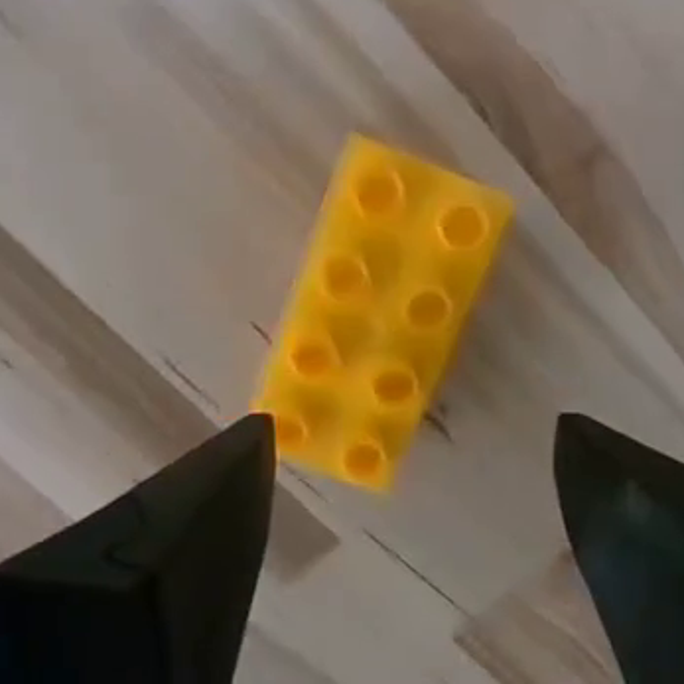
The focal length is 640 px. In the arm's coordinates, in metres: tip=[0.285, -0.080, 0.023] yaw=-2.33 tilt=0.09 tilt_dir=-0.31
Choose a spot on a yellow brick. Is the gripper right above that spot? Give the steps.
Yellow brick: pixel (379, 312)
Spot straight below the gripper: (418, 419)
Error right in the image: about -0.007 m
Error up in the image: about 0.021 m
Image right, in the arm's axes = (cos(yaw), sin(yaw)) = (cos(-2.33), sin(-2.33)) = (-0.688, -0.725)
Image up, in the arm's axes = (-sin(yaw), cos(yaw)) = (0.725, -0.688)
Move = error right * image right + error up * image up = -0.007 * (-0.688, -0.725) + 0.021 * (0.725, -0.688) = (0.020, -0.009) m
Goal = tip + move = (0.285, -0.080) + (0.020, -0.009) = (0.305, -0.089) m
Distance to move = sqrt(0.020^2 + (-0.009)^2) = 0.022 m
Lined up (within 0.02 m)? 0.022 >= 0.02, so no
